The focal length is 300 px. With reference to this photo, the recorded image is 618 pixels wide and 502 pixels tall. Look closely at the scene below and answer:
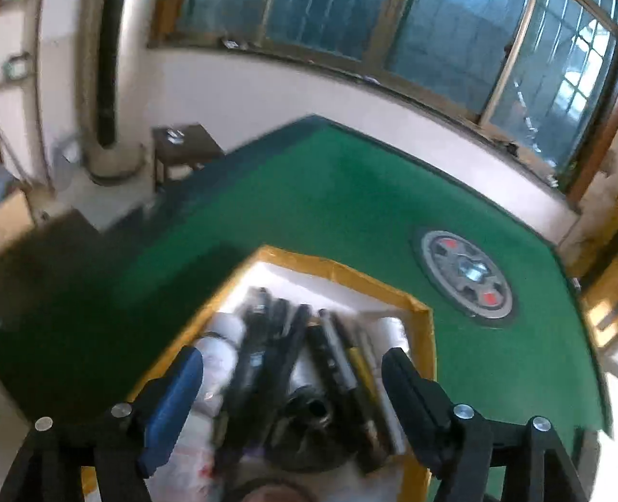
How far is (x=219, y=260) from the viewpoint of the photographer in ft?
1.01

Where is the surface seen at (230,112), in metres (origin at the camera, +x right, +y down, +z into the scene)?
(-0.423, -0.778, 1.470)

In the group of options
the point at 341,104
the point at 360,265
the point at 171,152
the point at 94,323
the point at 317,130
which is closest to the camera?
the point at 94,323

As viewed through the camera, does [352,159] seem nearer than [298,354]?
No

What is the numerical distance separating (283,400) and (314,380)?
0.05 m

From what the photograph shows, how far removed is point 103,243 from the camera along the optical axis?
27.1 centimetres

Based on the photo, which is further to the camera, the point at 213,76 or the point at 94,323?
the point at 213,76

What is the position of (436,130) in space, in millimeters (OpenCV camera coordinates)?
(609, -580, 1234)

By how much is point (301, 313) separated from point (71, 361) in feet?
0.69

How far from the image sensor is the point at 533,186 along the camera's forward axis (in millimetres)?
1175

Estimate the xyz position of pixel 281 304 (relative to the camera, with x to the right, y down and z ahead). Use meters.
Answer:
(-0.026, 0.050, 0.271)

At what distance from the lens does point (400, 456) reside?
0.588ft

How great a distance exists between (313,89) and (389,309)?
52.57 inches

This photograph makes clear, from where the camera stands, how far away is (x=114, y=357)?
19.1 centimetres

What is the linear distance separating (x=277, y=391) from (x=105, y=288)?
0.624 ft

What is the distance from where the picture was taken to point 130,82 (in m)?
1.25

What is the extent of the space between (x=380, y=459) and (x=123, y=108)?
1855mm

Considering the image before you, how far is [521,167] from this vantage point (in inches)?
45.60

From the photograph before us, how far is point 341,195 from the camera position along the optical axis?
0.49 m

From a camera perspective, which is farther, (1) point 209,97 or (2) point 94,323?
(1) point 209,97

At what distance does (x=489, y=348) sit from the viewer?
320 millimetres

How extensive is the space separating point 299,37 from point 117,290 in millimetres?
1659

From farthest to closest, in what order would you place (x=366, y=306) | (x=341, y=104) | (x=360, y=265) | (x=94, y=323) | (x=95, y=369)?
(x=341, y=104) → (x=360, y=265) → (x=366, y=306) → (x=94, y=323) → (x=95, y=369)
